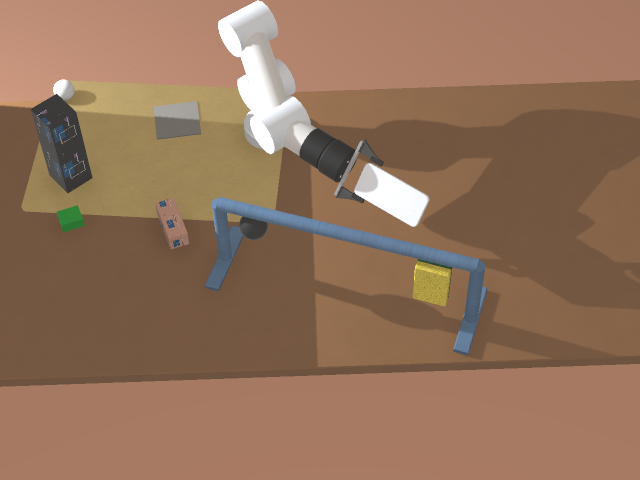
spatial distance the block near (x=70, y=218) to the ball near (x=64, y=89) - 0.36 metres
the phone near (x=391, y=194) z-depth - 2.47 metres
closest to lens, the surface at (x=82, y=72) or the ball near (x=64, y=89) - the ball near (x=64, y=89)
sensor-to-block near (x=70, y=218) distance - 2.62 metres
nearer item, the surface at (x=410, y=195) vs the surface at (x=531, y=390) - the surface at (x=410, y=195)
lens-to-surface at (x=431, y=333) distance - 2.47 metres
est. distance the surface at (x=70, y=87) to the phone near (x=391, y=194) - 0.82 metres
